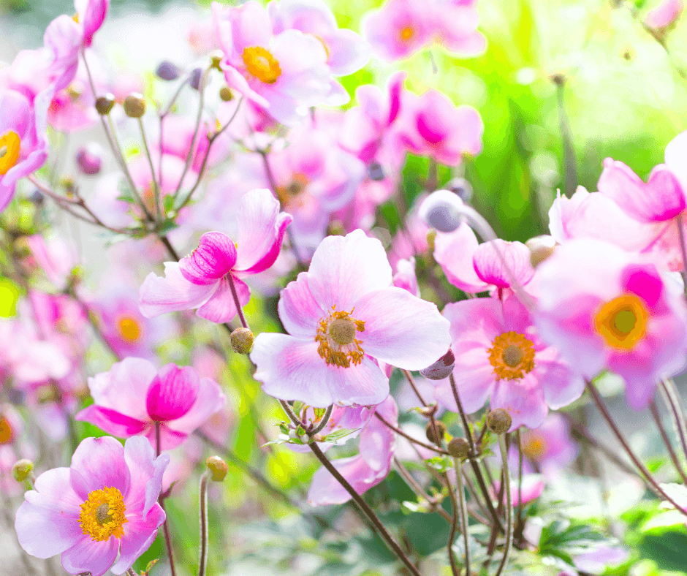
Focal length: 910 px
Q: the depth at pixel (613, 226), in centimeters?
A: 25.6
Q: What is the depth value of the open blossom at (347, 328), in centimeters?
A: 27.8
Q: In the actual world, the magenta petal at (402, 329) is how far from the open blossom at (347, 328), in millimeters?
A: 17
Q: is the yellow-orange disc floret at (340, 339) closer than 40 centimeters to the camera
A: yes
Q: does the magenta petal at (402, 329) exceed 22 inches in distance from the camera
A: no
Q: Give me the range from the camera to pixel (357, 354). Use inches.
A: 11.0
